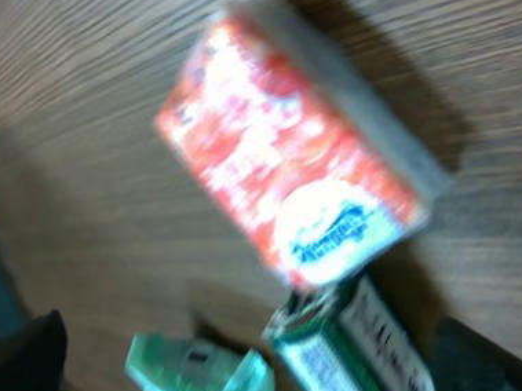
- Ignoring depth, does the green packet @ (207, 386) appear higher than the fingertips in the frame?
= no
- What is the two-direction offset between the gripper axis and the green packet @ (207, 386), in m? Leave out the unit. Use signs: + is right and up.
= -0.018, -0.091
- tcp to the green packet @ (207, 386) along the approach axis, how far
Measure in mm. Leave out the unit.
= 63
